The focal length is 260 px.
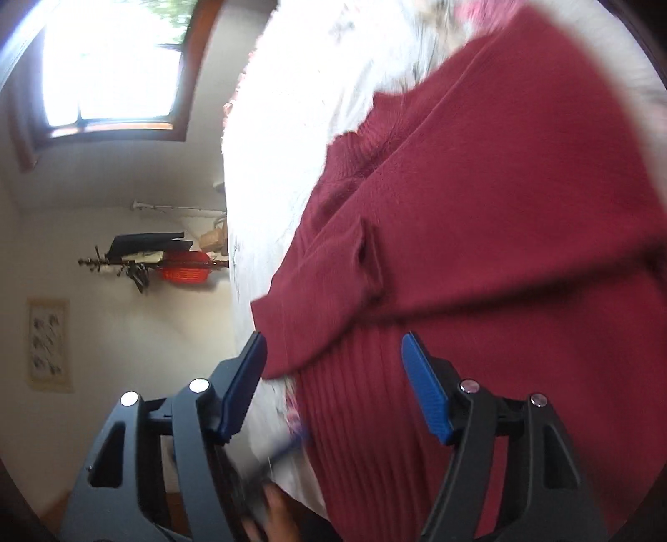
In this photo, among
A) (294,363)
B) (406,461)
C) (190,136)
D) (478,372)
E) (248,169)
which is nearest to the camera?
(478,372)

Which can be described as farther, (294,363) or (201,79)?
(201,79)

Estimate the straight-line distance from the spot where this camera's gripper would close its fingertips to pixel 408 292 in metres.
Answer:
0.088

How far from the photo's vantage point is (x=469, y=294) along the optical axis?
0.148 meters

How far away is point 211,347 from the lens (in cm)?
210.8

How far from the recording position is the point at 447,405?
0.223 ft

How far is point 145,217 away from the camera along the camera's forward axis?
2.034 metres

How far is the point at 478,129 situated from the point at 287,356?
388 millimetres

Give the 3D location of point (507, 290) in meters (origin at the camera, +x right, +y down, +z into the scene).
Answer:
(0.100, 0.011, 0.125)

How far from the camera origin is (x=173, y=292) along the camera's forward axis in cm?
203.9

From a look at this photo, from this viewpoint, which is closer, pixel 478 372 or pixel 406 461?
pixel 478 372

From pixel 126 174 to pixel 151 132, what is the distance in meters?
0.560

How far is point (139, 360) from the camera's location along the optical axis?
1.669m

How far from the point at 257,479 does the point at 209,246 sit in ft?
8.113

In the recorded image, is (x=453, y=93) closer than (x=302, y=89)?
Yes

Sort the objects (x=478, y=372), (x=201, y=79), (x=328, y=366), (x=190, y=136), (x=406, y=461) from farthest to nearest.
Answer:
1. (x=190, y=136)
2. (x=201, y=79)
3. (x=328, y=366)
4. (x=406, y=461)
5. (x=478, y=372)

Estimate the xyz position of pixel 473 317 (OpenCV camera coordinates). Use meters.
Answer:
(0.088, 0.029, 0.145)

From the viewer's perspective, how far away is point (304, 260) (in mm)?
349

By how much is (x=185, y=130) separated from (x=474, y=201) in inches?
86.52

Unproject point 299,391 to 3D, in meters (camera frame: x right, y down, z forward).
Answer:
(-0.055, 0.179, 0.350)

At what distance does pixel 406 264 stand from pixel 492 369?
0.341 feet

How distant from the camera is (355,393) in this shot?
9.78 inches

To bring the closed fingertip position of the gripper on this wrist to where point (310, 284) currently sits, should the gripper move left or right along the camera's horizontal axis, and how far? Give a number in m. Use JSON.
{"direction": "left", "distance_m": 0.034}

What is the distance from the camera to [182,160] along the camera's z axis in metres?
1.809

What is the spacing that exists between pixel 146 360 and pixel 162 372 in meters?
0.186

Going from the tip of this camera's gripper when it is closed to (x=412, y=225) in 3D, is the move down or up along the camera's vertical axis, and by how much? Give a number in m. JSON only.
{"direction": "up", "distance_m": 0.073}

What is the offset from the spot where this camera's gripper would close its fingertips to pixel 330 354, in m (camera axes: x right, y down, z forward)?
(-0.007, 0.060, 0.163)
